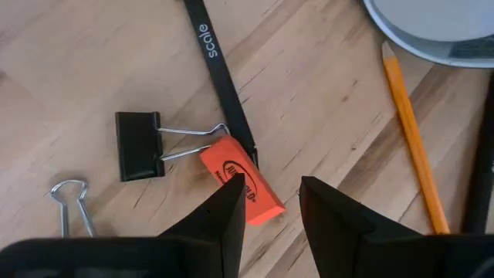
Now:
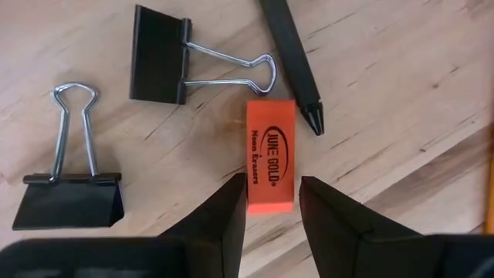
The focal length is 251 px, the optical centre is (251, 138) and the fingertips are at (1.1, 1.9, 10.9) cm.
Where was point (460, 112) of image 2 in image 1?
[370, 112]
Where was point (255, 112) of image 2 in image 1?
[210, 157]
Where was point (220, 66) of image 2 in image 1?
[185, 139]
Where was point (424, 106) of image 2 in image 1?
[342, 116]
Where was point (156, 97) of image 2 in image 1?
[139, 175]
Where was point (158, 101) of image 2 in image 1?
[144, 178]
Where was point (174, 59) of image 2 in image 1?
[150, 144]
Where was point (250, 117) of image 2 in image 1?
[208, 162]
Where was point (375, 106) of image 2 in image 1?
[306, 126]
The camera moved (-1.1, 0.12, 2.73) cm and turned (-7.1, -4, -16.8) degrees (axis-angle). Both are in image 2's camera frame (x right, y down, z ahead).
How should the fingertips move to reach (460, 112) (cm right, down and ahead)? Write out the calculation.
Match in image 1: (370, 112)
Lens distortion: small
With the camera's turn undone = (370, 112) rotated by (7.1, 4, 16.8) degrees = (401, 119)
Disparity in x = 401 − 460 = -59 px
Pixels from centre = 401 − 251 = 150 px
Depth = (focal length × move right − pixels from centre × move ahead) / disparity = (251 × (-1.1) − 150 × 2.73) / (-59) = (-276.1 − 409.5) / (-59) = -685.6 / (-59) = 11.6 cm
Right of the camera = (x − centre x) × depth / focal length = (460 − 251) × 11.6 / 251 = 9.7 cm
Down from the camera = (y − centre y) × depth / focal length = (112 − 138) × 11.6 / 251 = -1.2 cm
From the fingertips = (right, down, depth) − fingertips = (9.7, -1.2, 11.6) − (1.1, 1.9, 10.9) = (8.6, -3.1, 0.7) cm
If I closed now, would that point be between the fingertips? no
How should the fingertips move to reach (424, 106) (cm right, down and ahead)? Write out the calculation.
Match in image 1: (342, 116)
Lens distortion: small
With the camera's turn undone = (342, 116) rotated by (7.1, 4, 16.8) degrees = (371, 115)
Disparity in x = 371 − 424 = -53 px
Pixels from centre = 371 − 251 = 120 px
Depth = (focal length × move right − pixels from centre × move ahead) / disparity = (251 × (-1.1) − 120 × 2.73) / (-53) = (-276.1 − 327.6) / (-53) = -603.7 / (-53) = 11.4 cm
Right of the camera = (x − centre x) × depth / focal length = (424 − 251) × 11.4 / 251 = 7.9 cm
Down from the camera = (y − centre y) × depth / focal length = (106 − 138) × 11.4 / 251 = -1.5 cm
From the fingertips = (right, down, depth) − fingertips = (7.9, -1.5, 11.4) − (1.1, 1.9, 10.9) = (6.8, -3.4, 0.5) cm
If I closed now, would that point be between the fingertips? no
